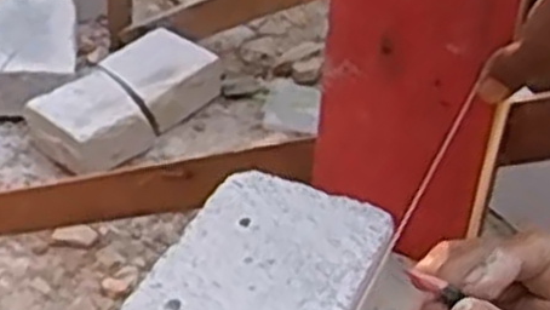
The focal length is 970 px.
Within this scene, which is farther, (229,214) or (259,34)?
(259,34)

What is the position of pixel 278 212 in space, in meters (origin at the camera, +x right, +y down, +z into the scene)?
(0.001, 0.023, 0.388)

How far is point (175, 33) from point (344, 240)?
1204 mm

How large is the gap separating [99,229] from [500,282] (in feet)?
3.133

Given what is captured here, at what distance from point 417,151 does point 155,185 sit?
0.296 m

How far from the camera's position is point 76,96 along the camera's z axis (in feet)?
4.559

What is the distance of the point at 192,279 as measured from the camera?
14.02 inches

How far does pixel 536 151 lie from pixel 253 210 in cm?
25.3

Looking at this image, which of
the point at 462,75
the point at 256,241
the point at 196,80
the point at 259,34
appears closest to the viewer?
the point at 256,241

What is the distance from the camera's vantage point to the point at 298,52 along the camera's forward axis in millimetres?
1659

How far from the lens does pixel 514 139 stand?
22.70 inches

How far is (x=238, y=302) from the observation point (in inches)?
13.71

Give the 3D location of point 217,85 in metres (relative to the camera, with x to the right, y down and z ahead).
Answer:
(-0.089, -0.109, 1.542)

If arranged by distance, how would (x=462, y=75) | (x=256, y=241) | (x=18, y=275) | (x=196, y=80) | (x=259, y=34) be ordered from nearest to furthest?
(x=256, y=241), (x=462, y=75), (x=18, y=275), (x=196, y=80), (x=259, y=34)

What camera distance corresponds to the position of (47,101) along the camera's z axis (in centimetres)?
139.8

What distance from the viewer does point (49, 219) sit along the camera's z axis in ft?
2.929

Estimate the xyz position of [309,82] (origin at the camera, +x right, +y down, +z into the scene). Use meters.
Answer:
(0.056, -0.116, 1.570)

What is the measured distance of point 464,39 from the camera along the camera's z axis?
0.494m

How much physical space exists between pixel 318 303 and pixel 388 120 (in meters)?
0.219

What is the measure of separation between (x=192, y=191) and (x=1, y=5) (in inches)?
38.44

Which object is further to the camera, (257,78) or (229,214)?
(257,78)

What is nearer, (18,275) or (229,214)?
(229,214)

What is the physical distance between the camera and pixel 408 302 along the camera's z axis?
0.557 metres
